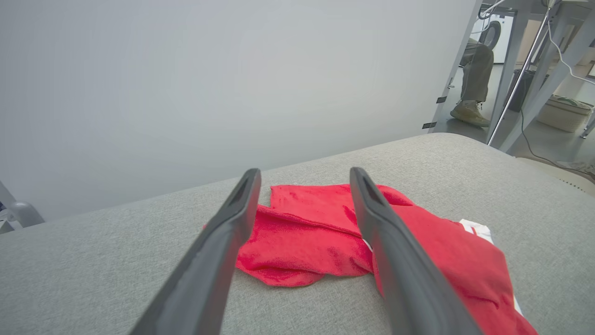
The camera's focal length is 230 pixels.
Which is closer to the camera if you compare point <232, 202> and point <45, 89>?
A) point <45, 89>
B) point <232, 202>
Answer: B)
Estimate how far from the lens point <152, 43> is.
A) 16 inches
B) 10 inches
C) 7 inches
Answer: A)
What's the z-distance of point <158, 51> from the camera?
A) 6 inches
B) 10 inches
C) 3 inches
D) 16 inches
Answer: D)
Which is further into the scene, point <195, 207> or point <403, 128>?
A) point <403, 128>
B) point <195, 207>
Answer: A)
What is the depth value of point <491, 226>?
A) 8 inches
B) 12 inches
C) 18 inches
Answer: B)
